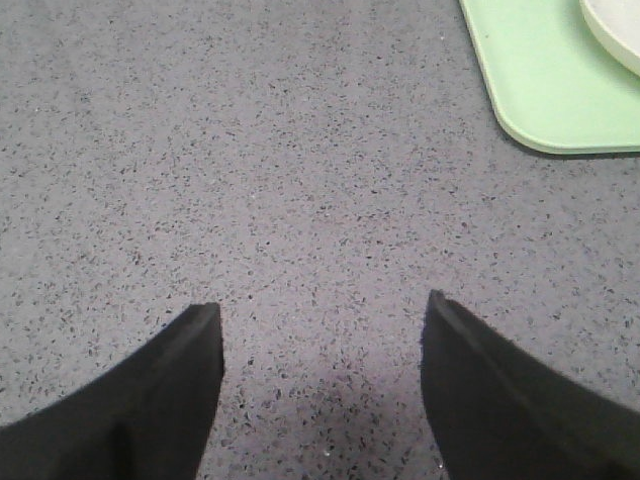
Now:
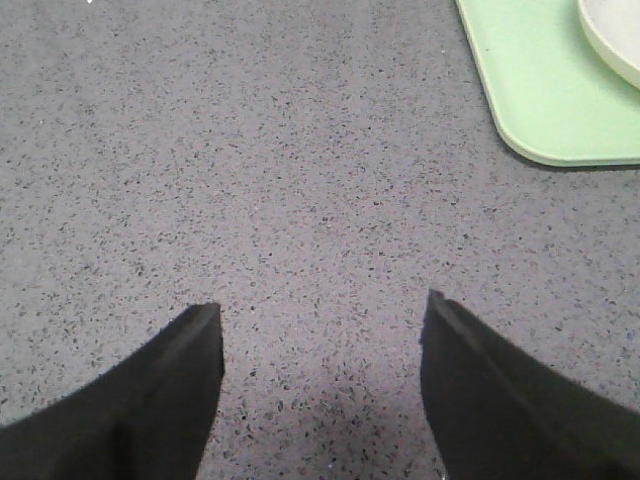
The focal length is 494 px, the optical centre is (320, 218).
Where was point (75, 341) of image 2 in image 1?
[72, 330]
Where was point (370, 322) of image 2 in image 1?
[368, 311]
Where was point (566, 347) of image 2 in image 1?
[564, 334]
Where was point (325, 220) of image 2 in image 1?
[322, 209]
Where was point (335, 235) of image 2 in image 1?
[333, 224]
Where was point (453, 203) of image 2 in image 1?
[451, 191]
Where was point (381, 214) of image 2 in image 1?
[379, 203]
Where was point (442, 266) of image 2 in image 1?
[440, 254]
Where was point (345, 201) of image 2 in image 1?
[343, 190]
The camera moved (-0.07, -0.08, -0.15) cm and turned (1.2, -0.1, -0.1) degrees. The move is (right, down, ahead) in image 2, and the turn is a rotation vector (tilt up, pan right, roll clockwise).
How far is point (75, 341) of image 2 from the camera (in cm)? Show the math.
Match in image 1: (72, 330)
Lens distortion: small
With the camera's turn undone = (72, 330) rotated by (-1.2, 0.1, 0.1) degrees = (72, 340)
Disparity in x = 72 - 75 = -3 px, too small to triangulate
Depth: about 24.2 cm
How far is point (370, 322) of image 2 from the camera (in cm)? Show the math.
Match in image 1: (368, 311)
Lens distortion: small
With the camera's turn undone = (368, 311) rotated by (-1.2, 0.1, 0.1) degrees = (369, 322)
Disparity in x = 369 - 370 = -1 px, too small to triangulate
Depth: about 24.5 cm
